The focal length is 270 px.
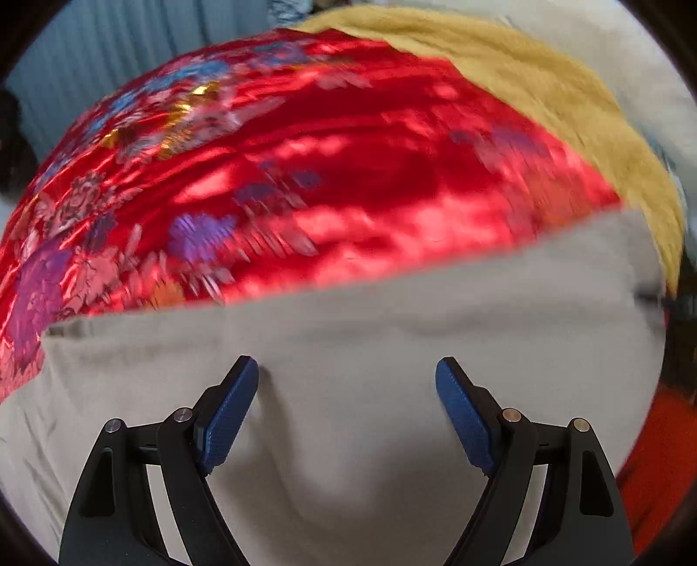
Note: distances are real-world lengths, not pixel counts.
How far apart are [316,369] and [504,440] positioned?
87mm

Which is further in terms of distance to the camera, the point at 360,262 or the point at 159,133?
the point at 159,133

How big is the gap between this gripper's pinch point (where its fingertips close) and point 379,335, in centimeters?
2.0

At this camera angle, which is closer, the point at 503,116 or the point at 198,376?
the point at 198,376

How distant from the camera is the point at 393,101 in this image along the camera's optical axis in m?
0.290

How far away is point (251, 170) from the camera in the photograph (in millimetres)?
214

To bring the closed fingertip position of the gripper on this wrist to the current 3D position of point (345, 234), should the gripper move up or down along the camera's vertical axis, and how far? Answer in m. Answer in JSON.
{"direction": "up", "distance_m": 0.070}

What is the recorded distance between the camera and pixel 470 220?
0.183m

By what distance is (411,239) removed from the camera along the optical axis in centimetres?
17.4

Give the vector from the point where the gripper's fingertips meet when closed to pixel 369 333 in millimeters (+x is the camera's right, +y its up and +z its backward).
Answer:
(12, 13, -1)

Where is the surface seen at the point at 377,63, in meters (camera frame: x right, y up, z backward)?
(0.061, 0.423, -0.374)

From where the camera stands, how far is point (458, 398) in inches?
3.42

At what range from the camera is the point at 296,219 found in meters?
0.184

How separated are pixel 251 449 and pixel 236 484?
0.79 inches

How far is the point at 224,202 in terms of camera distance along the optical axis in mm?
195

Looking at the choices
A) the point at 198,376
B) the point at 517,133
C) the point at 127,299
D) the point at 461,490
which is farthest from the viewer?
the point at 517,133

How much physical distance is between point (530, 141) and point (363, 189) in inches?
10.30

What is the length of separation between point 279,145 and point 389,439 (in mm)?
257

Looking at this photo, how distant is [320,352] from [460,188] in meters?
0.175

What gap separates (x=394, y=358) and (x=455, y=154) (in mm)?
214

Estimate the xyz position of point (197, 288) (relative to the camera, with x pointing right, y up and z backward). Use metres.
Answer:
(-0.097, 0.000, -0.158)

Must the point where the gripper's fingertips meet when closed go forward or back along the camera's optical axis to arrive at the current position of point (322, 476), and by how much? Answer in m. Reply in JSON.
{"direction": "back", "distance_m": 0.034}

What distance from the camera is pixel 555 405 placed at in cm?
10.3

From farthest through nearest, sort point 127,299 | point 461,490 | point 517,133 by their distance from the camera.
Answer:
point 517,133 > point 127,299 > point 461,490

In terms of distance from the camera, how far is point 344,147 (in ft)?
0.747

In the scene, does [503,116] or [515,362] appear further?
[503,116]

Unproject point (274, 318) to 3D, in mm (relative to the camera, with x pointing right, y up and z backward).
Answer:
(-37, -16, -135)
